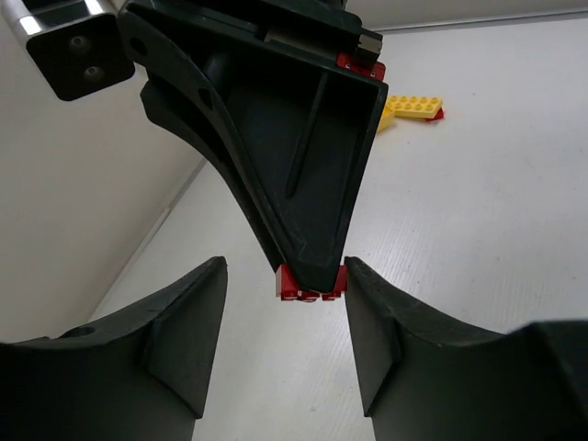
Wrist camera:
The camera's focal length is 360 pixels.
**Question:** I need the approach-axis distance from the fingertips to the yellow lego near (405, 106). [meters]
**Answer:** Something like 0.373 m.

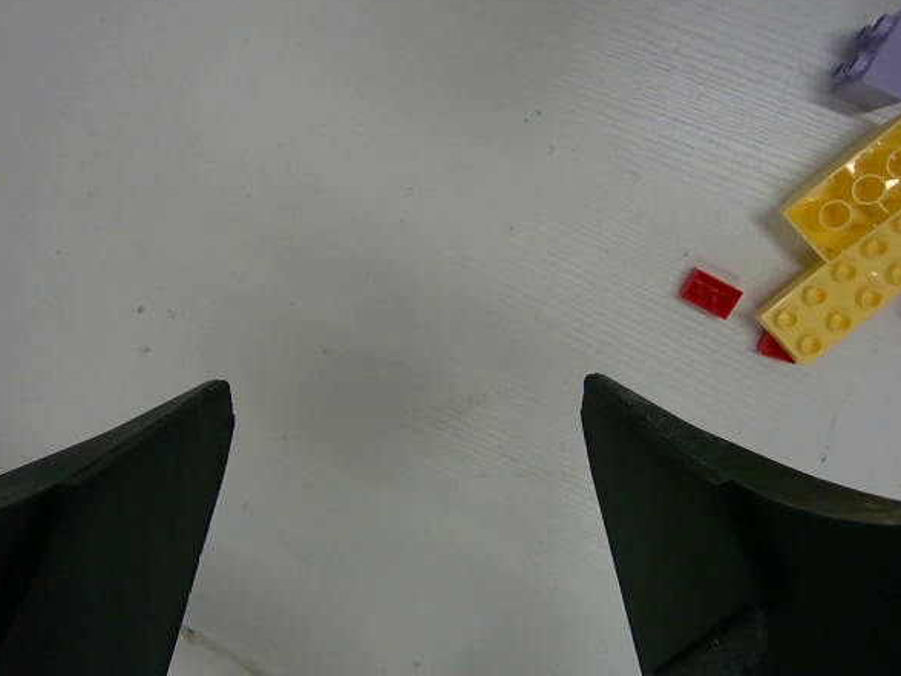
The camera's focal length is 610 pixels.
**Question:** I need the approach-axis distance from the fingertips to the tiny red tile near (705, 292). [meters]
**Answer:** Something like 0.114 m.

